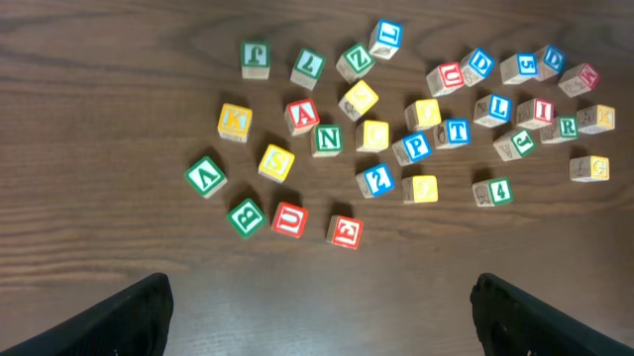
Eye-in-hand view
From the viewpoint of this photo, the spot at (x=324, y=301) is 36.1 cm away.
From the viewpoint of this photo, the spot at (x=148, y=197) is 33.5 cm away.
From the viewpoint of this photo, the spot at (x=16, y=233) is 30.7 cm away.
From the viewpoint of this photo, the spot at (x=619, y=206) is 46.5 cm away.
